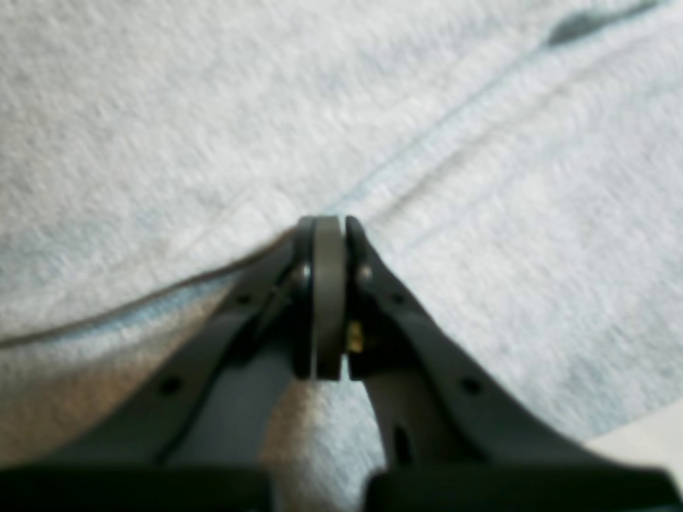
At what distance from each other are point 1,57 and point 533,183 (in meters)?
0.20

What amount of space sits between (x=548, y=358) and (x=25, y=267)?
192 millimetres

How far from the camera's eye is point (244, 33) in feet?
0.48

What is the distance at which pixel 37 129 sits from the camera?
13.9cm

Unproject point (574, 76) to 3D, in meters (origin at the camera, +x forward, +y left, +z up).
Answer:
(0.145, -0.085, 0.066)

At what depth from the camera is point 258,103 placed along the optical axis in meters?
0.15

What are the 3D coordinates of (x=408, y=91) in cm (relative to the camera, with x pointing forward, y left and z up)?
(14.8, -2.5, 6.2)

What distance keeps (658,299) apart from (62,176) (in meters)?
0.22

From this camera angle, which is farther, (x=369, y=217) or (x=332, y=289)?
(x=369, y=217)

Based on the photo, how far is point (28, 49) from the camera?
141 mm

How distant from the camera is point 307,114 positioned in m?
0.15

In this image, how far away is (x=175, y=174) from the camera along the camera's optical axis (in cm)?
14.2

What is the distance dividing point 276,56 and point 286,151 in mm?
36

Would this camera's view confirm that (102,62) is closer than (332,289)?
No

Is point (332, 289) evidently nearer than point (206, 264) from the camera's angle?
Yes

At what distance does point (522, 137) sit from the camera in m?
0.14

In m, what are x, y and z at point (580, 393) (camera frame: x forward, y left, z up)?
(0.145, -0.088, -0.051)

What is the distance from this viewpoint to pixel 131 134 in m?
0.14

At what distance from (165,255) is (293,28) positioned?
97 mm

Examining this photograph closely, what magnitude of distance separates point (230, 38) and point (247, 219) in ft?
0.23

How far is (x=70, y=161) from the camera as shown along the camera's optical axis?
139 millimetres
